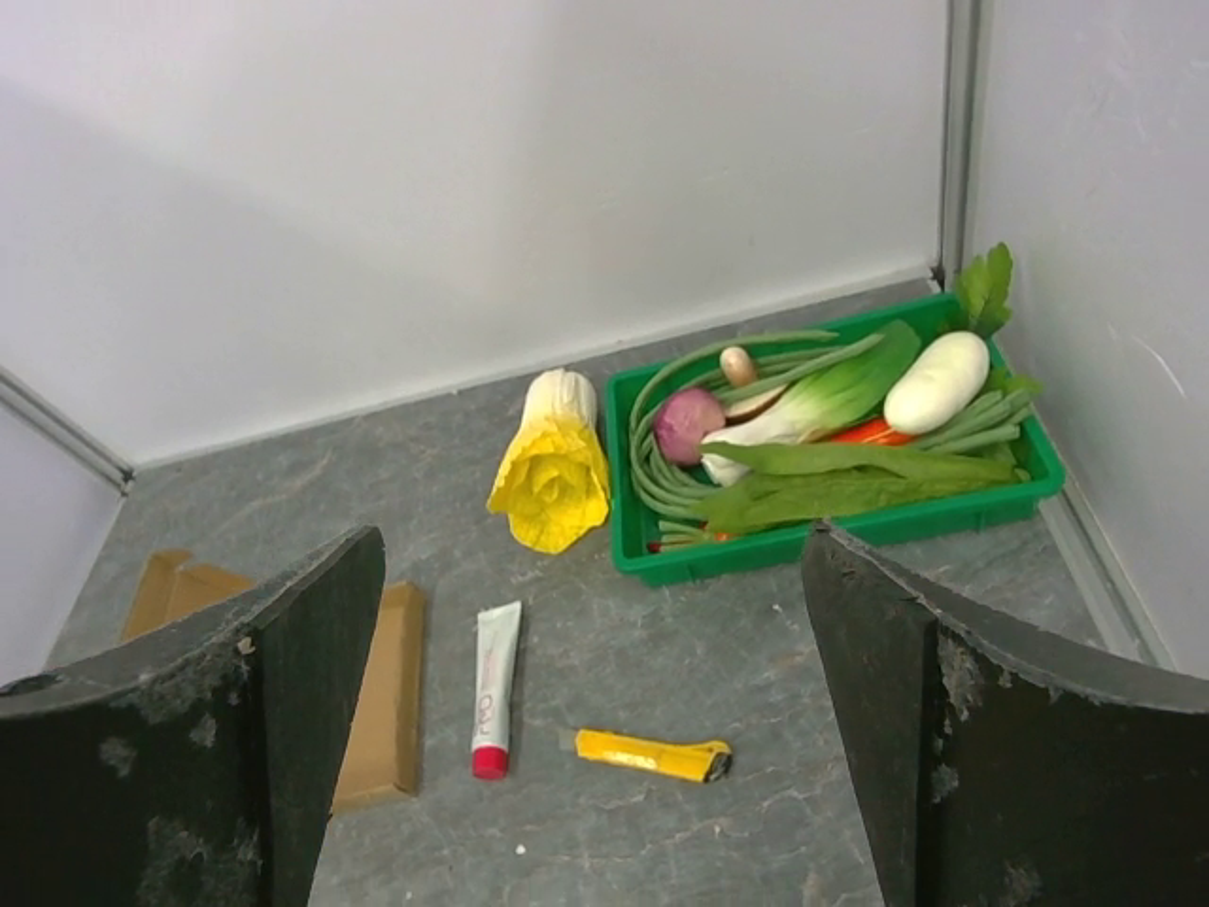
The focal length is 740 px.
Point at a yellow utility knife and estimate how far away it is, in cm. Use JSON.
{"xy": [703, 764], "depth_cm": 56.9}
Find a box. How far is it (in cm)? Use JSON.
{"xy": [380, 770], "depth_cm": 63.1}
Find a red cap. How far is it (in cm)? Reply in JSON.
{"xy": [488, 760], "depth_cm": 60.7}
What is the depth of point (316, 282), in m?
0.87
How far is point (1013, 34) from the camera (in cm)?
60.0
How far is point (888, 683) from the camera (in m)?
0.11
